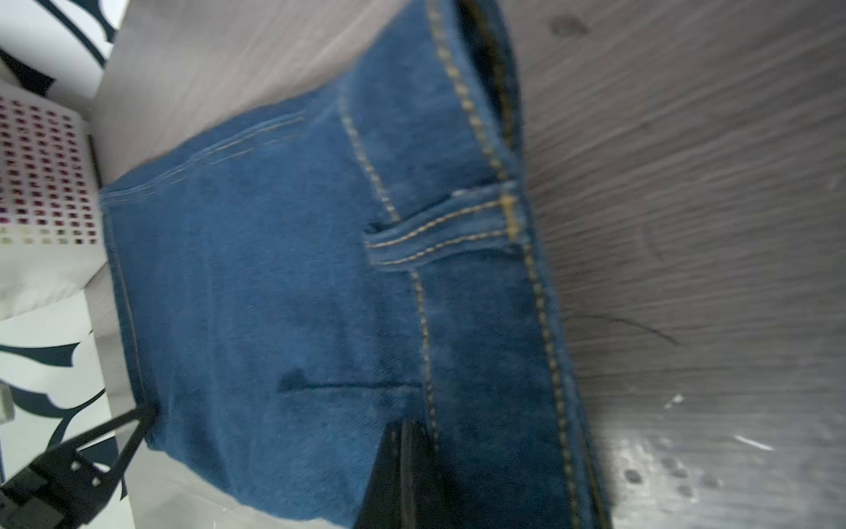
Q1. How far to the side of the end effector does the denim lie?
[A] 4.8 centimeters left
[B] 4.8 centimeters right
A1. A

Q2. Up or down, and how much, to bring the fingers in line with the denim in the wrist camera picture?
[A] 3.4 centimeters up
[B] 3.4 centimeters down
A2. A

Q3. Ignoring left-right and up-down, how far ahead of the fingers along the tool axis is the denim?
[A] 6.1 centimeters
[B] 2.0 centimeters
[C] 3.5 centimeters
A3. A

